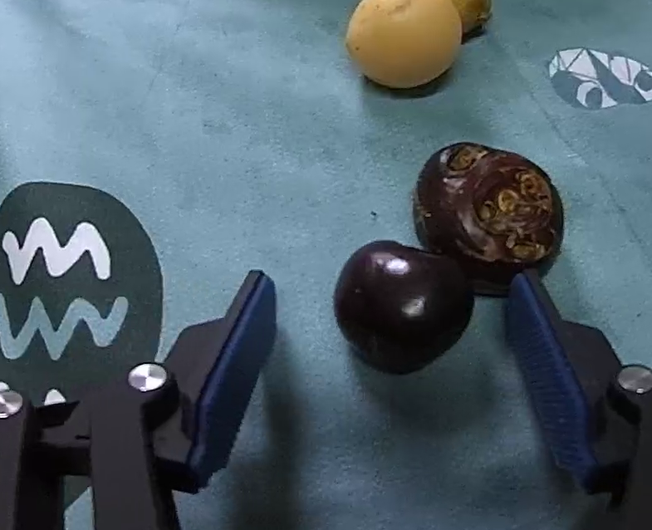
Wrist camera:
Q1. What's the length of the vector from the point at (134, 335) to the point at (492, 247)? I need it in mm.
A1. Approximately 98 mm.

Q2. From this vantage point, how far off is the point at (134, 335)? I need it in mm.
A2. Approximately 135 mm.

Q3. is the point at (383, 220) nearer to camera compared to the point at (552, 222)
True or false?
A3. False.

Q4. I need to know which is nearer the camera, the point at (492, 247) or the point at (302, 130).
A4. The point at (492, 247).

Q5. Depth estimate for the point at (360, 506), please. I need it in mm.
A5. Approximately 113 mm.

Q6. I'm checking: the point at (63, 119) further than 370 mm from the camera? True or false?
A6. False.

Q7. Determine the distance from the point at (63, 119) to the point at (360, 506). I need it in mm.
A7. Approximately 164 mm.

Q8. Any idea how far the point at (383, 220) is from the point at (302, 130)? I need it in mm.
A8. Approximately 43 mm.

